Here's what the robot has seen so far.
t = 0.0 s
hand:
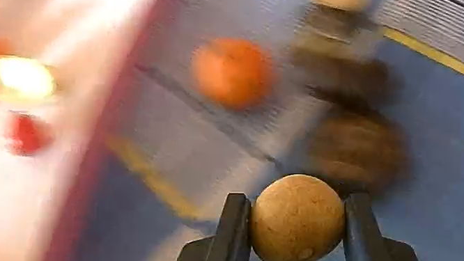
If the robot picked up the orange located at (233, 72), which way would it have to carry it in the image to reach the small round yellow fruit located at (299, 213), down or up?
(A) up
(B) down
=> (B)
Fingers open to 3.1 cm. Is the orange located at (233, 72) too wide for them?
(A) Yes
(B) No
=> (A)
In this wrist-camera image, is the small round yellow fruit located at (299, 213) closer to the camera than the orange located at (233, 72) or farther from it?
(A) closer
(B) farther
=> (A)
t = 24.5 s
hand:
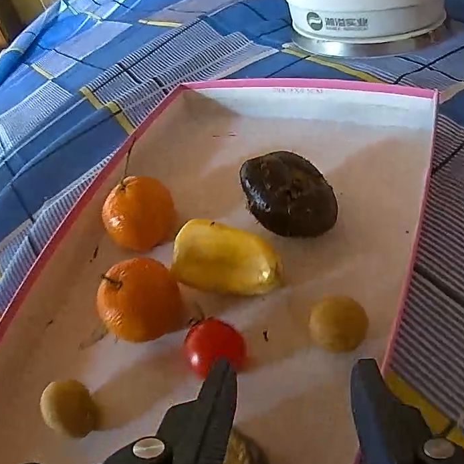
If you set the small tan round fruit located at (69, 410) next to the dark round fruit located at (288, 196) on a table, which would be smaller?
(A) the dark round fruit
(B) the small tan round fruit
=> (B)
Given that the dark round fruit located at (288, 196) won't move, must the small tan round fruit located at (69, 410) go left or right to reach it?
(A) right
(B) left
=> (A)
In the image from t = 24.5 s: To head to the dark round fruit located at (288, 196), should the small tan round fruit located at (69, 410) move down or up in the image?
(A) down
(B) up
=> (B)
